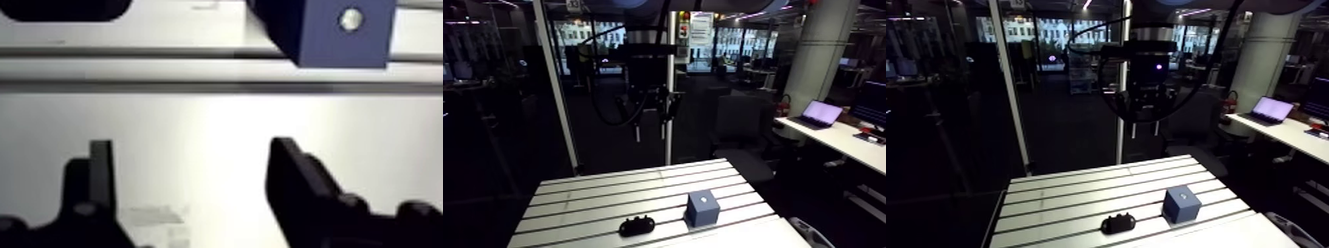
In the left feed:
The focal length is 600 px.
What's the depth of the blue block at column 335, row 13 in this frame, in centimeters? Roughly 41.2 centimeters
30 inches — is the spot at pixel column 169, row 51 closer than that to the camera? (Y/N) Y
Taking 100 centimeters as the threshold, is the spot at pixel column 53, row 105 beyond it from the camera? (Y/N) N
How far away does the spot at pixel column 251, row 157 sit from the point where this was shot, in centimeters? Roughly 51.8 centimeters
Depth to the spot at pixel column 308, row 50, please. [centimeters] Roughly 41.9 centimeters
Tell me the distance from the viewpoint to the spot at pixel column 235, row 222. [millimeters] Roughly 543 millimeters
